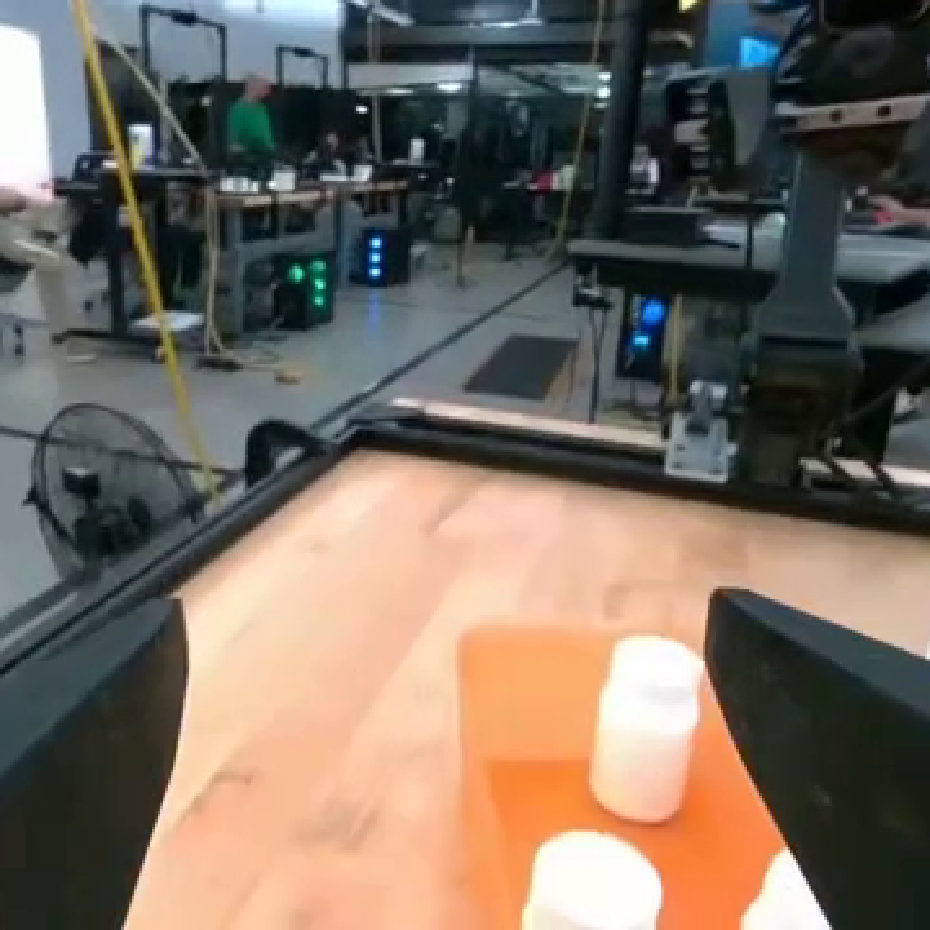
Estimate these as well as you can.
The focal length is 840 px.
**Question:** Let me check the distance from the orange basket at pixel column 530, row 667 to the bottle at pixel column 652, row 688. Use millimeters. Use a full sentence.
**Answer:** Measured in 3D, the distance from the orange basket at pixel column 530, row 667 to the bottle at pixel column 652, row 688 is 57 millimeters.

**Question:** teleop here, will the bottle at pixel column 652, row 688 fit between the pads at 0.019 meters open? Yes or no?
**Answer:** No.

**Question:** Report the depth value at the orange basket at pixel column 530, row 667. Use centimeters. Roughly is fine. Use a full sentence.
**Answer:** From the viewpoint of this photo, the orange basket at pixel column 530, row 667 is 38 centimeters away.

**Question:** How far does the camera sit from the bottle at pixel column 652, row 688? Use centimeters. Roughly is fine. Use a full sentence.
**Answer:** The depth of the bottle at pixel column 652, row 688 is 34 centimeters.

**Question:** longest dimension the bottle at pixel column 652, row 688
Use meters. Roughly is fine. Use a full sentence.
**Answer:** The maximum extent of the bottle at pixel column 652, row 688 is roughly 0.08 meters.

